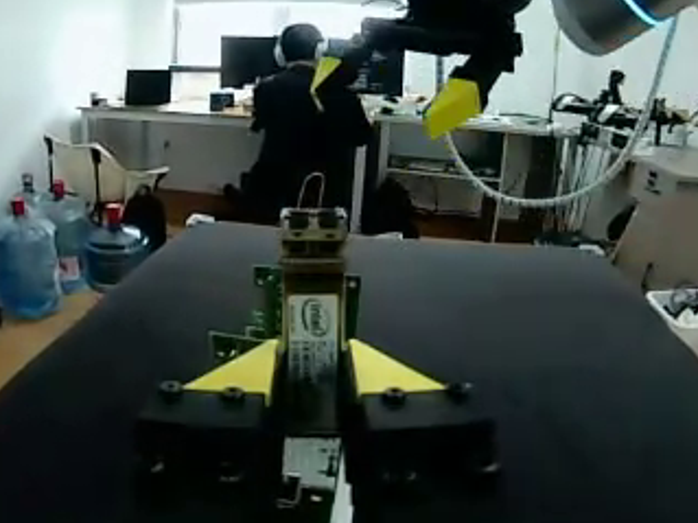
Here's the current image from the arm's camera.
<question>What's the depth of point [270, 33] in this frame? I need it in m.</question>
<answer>2.76</answer>
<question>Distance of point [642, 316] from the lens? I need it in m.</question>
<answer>0.51</answer>
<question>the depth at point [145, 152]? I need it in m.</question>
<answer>3.09</answer>
